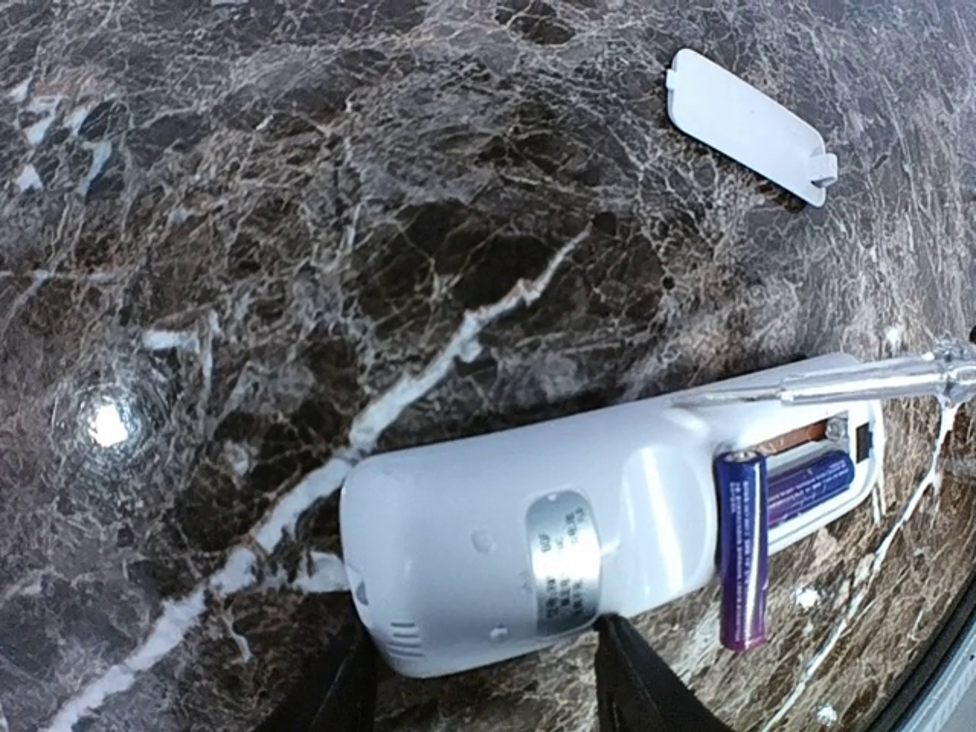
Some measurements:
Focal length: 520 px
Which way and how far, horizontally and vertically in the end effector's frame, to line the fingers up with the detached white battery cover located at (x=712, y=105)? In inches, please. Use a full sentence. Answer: Aligning the claw with the detached white battery cover located at (x=712, y=105) in the gripper's frame takes 2.4 inches right and 4.0 inches up.
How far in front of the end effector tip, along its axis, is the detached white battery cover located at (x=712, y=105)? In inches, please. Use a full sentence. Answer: In the pointing direction, the distance still to close between the jaws and the detached white battery cover located at (x=712, y=105) is 2.9 inches.
